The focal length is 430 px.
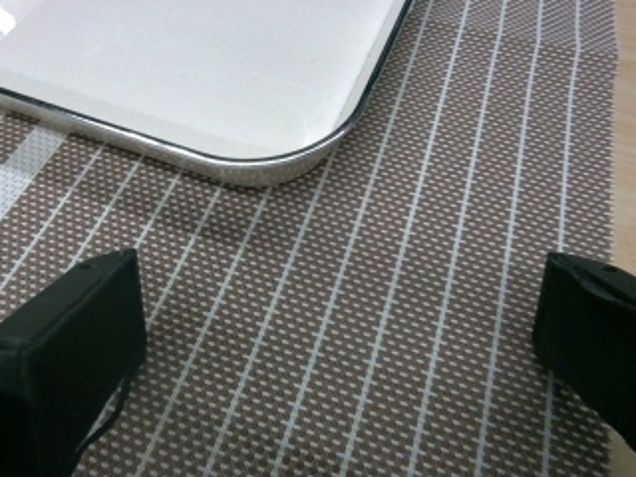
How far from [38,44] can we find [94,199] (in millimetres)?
69

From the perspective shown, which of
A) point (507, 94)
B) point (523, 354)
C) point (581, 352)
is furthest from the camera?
point (507, 94)

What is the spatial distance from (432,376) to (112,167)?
0.325 feet

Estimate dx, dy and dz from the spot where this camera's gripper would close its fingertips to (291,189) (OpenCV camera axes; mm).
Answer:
(-12, -20, 4)

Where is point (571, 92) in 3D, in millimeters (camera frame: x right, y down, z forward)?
(80, -46, 138)

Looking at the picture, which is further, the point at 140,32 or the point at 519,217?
the point at 140,32

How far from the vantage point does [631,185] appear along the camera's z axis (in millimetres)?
122

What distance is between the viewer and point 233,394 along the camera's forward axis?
3.60 inches

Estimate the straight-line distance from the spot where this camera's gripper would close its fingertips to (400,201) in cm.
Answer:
2.4

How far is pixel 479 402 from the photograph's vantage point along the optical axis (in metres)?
0.093

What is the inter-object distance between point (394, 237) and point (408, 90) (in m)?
0.053

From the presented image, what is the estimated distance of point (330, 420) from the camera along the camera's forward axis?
90 millimetres

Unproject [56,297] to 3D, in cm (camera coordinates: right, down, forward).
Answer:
(-3.9, 0.9, 6.3)

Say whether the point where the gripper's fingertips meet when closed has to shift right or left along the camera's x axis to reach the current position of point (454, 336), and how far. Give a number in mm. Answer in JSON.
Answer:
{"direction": "right", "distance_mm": 26}

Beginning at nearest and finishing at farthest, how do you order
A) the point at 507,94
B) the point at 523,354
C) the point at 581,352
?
the point at 581,352 → the point at 523,354 → the point at 507,94

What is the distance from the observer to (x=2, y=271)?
0.337ft

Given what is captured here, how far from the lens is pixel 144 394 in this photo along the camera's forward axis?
0.091 meters

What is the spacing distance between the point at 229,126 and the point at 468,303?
8.1 cm

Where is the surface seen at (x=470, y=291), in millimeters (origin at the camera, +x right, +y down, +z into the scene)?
(36, 13, 105)

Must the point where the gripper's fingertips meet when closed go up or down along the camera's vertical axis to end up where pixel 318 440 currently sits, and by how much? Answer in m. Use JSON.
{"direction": "down", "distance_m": 0.035}

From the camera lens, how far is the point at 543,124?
132mm

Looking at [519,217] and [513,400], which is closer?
[513,400]

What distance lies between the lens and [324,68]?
13.8 centimetres

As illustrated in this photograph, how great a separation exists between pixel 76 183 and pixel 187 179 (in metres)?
0.030

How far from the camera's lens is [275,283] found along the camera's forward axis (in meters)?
0.104

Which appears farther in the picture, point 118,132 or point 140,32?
point 140,32

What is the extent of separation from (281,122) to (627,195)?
0.323ft
